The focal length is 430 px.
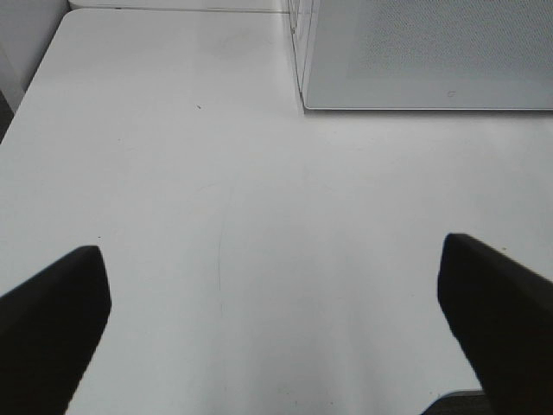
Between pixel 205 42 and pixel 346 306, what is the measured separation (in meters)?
0.44

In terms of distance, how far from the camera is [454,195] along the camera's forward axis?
0.47 metres

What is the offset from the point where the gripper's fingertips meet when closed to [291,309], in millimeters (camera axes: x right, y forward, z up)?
(15, 261, -77)

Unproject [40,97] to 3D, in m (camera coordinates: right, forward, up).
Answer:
(-0.295, 0.542, 0.115)

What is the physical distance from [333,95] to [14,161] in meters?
0.37

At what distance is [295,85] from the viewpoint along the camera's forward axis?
0.58 metres

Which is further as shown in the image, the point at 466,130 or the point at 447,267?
the point at 466,130

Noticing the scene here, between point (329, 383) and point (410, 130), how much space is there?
1.068 ft

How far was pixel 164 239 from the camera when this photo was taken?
420 mm

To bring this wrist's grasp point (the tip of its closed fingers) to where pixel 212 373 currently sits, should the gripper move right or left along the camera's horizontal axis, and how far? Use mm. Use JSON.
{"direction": "left", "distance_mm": 50}

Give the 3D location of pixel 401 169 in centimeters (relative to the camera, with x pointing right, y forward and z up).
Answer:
(14.6, 49.5, 2.2)

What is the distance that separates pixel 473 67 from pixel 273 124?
24.4 cm

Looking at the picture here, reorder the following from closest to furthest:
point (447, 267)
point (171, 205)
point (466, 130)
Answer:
point (447, 267) → point (171, 205) → point (466, 130)

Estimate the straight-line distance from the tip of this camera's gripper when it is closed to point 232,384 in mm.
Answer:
255

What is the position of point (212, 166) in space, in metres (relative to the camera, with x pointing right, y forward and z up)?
(-0.070, 0.484, 0.025)

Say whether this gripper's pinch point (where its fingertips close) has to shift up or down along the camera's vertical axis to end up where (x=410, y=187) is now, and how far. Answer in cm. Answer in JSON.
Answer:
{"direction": "up", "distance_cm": 3.3}

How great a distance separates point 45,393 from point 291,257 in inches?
13.02

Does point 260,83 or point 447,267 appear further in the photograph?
point 260,83

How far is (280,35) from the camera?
0.66 metres

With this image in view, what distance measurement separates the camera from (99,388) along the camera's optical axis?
335 millimetres

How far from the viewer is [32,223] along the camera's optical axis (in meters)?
0.42

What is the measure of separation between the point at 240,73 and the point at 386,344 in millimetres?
398

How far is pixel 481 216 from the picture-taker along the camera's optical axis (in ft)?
1.50

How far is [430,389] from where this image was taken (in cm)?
34.6

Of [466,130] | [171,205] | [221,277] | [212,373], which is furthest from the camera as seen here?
[466,130]

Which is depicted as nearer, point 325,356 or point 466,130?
point 325,356

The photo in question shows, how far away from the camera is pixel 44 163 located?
0.47m
